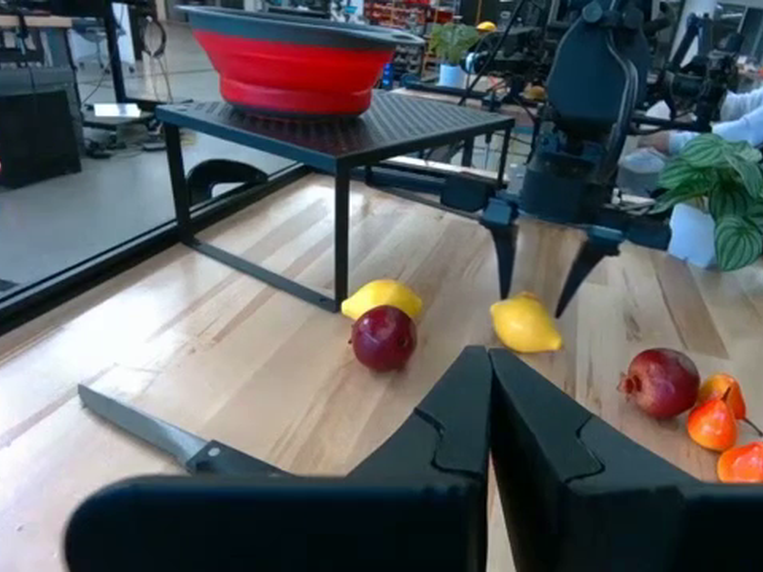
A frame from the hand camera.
Prompt: If the fruit seen at column 658, row 383 tows the yellow lemon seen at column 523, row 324 behind it, which way is the pair heading in the image, left or right?
Response: right

Prompt: To move the yellow lemon away from the middle of the image, do I slide it left or right?
Response: right

